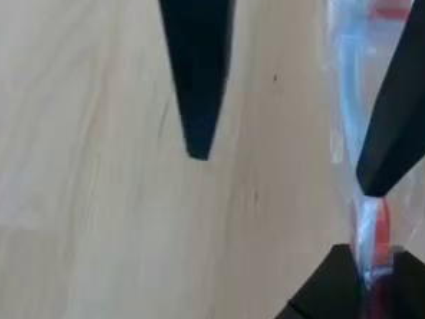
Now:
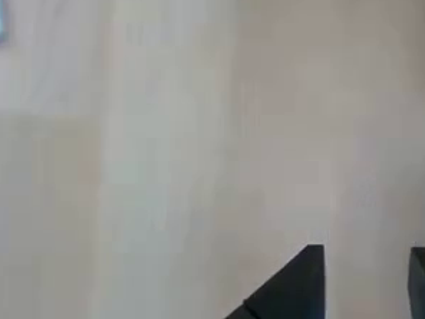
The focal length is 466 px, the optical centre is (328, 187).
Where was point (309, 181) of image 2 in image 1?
hidden
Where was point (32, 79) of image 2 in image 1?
[1, 183]
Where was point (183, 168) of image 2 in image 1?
[163, 294]
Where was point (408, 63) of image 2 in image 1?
out of view
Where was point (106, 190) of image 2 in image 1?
[70, 317]
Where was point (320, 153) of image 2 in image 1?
hidden
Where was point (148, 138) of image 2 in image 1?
[126, 257]
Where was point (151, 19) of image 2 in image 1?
[145, 121]
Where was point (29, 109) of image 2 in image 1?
out of view
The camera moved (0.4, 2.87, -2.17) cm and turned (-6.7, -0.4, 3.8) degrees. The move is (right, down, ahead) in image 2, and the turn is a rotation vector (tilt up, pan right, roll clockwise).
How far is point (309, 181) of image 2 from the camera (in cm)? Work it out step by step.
Match in image 1: hidden, so can't triangulate
Depth: about 19.3 cm
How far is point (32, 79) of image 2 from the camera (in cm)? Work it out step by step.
Match in image 1: (1, 183)
Lens distortion: small
Without the rotation = (1, 183) rotated by (6.7, 0.4, -3.8) degrees = (3, 150)
Shift in y = 150 - 79 = 71 px
Pixels from centre = 150 - 187 = -37 px
Depth = (focal length * move down - pixels from centre * move ahead) / shift = (466 * 2.87 - (-37) * (-2.17)) / 71 = (1337.42 - 80.29) / 71 = 1257.13 / 71 = 17.7 cm
